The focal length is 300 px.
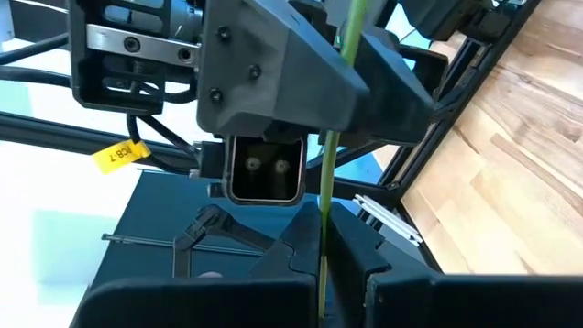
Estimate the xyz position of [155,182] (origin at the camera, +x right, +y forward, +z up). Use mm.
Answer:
(-1166, 2570, -161)

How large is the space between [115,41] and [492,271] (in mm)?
507

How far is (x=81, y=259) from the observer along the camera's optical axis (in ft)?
8.425

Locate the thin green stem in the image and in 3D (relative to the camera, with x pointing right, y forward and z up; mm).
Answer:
[326, 187], at (12, 99, -8)

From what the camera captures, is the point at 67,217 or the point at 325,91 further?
the point at 67,217

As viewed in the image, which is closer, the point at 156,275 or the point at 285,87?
the point at 285,87

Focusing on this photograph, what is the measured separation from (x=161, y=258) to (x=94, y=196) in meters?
0.873

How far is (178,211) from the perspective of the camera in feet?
7.855

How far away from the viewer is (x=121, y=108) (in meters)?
0.129

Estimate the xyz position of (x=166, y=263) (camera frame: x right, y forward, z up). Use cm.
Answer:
(-85.6, 204.6, -68.0)

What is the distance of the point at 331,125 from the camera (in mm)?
85

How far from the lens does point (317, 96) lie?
0.088 m

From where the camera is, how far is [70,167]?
231.4 cm

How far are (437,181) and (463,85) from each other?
175 millimetres

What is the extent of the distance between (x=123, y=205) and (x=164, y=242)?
0.619 meters

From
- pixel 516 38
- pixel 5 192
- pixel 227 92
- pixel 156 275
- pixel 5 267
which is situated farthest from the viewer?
pixel 5 267

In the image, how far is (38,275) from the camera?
256.8 cm

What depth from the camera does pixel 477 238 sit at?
1.469 ft
